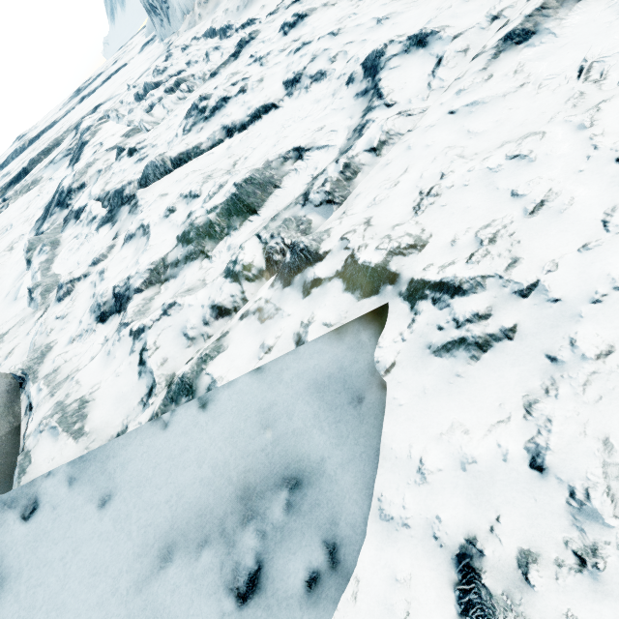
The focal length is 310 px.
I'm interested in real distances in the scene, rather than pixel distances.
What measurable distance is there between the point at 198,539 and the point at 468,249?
184 centimetres

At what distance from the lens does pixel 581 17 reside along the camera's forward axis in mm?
2441

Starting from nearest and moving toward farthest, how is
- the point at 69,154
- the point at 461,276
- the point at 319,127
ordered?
the point at 461,276
the point at 319,127
the point at 69,154

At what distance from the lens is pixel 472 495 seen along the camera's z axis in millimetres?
1176

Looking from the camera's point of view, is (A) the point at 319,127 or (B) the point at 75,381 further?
(A) the point at 319,127

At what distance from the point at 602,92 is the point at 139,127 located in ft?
28.1

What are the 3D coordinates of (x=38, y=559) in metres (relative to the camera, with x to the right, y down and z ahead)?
(-1.16, 1.07, 1.33)

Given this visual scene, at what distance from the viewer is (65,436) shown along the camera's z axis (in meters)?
2.45

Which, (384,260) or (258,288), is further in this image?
(258,288)

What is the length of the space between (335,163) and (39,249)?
5.94 metres

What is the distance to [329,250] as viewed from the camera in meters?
2.07

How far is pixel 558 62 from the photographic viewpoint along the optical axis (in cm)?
230

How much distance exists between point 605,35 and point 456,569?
3.52 metres

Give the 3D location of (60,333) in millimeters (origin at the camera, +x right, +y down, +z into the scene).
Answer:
(-3007, 286, 3736)

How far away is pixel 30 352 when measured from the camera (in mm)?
3721

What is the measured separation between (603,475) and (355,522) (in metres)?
0.90

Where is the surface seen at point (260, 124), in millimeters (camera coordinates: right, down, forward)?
(-687, -2606, 4355)

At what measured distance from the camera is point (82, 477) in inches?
58.2

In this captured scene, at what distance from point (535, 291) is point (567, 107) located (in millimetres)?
1425

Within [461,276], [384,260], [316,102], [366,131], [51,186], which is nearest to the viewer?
[461,276]

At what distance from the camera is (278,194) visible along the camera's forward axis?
3166 mm

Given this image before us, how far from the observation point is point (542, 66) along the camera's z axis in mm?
2355

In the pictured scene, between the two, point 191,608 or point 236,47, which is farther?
point 236,47
